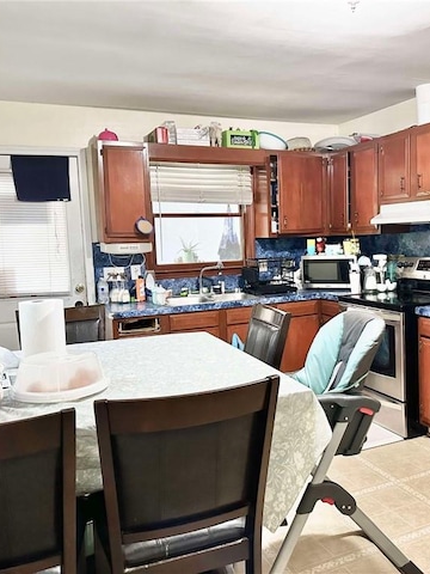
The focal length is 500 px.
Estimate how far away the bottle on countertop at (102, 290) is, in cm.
429.3
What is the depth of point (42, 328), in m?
1.85
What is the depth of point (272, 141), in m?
4.73
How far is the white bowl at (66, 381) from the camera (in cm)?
173.5
